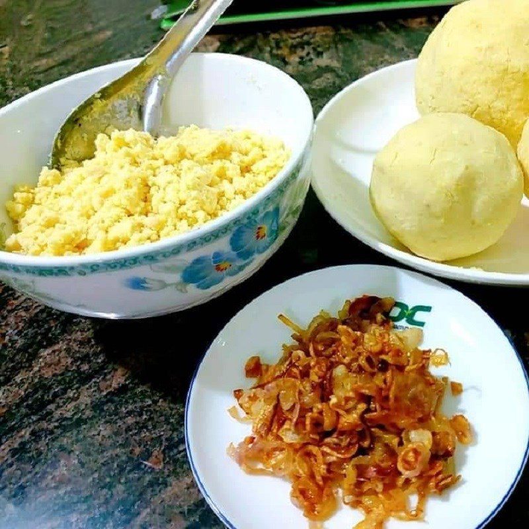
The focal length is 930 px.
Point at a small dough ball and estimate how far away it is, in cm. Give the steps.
Position in the image: (446, 186)
Edges: (371, 195), (522, 178)
Size in pixels = √((522 - 371)² + (195 - 178)²) = 152 px
Real size ≈ 6.3 cm
Depth = focal length · real size / size in pixels = 930 · 6.3 / 152 = 38.5 cm
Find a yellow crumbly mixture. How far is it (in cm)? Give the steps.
Position in the image: (140, 189)
Edges: (7, 239), (287, 149)
Size in pixels = √((287 - 7)² + (239 - 149)²) = 294 px
Real size ≈ 12.1 cm
Depth = focal length · real size / size in pixels = 930 · 12.1 / 294 = 38.3 cm
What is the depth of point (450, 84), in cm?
41.9
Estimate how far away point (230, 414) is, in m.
0.352
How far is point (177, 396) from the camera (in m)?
0.370
